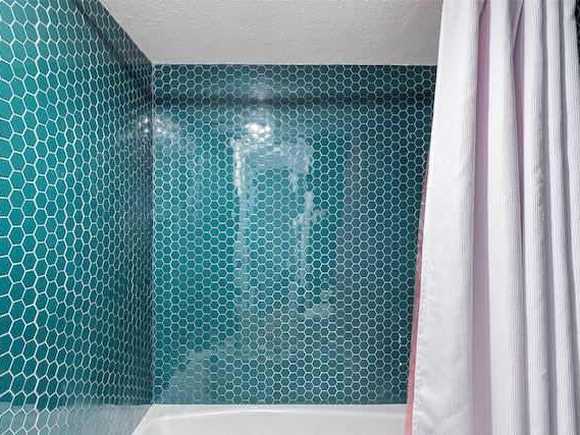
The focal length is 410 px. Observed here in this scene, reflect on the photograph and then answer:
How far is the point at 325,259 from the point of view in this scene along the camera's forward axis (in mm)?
1960

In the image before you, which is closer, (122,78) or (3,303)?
(3,303)

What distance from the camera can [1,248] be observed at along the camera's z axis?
3.09 ft

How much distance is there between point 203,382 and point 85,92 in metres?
1.37

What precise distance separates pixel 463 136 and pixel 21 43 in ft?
3.80

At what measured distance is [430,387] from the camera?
1.11m

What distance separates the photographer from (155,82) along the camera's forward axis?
1987 millimetres

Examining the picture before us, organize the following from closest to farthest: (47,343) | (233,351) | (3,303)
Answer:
(3,303), (47,343), (233,351)

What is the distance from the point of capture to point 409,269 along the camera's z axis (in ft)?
6.42

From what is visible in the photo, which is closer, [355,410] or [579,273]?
[579,273]

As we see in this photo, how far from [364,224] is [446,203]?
0.86 metres

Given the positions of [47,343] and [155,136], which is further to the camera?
[155,136]

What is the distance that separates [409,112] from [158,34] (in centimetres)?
119

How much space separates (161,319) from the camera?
1.94 meters

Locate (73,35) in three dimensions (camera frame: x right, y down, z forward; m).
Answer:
(-0.67, -0.57, 1.26)

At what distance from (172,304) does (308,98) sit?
1192 mm

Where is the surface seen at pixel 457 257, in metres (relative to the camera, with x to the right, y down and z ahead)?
(0.44, 0.10, 1.07)

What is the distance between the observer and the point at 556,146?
104cm

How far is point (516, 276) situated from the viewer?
3.35ft

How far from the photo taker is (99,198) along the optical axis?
143 centimetres

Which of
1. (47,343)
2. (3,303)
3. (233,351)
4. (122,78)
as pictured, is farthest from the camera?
(233,351)

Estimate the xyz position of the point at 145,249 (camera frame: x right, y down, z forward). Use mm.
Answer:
(-663, 145, 1856)

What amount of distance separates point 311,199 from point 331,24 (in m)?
0.76
